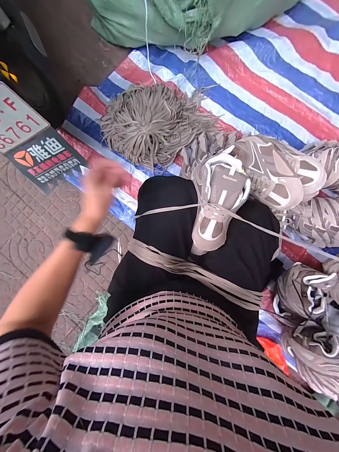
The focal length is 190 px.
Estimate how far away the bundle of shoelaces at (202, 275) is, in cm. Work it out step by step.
Endpoints: (128, 247), (260, 304)
True size ≈ 36.8 cm
Apparent size = √((260 - 128)² + (304 - 247)²) = 144 px
Depth = focal length · true size / apparent size = 190 · 36.8 / 144 = 48.6 cm
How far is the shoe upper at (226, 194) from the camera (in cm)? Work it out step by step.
Endpoints: (222, 151), (220, 247)
True size ≈ 24.3 cm
Apparent size = √((222 - 220)² + (247 - 151)²) = 96 px
Depth = focal length · true size / apparent size = 190 · 24.3 / 96 = 48.1 cm
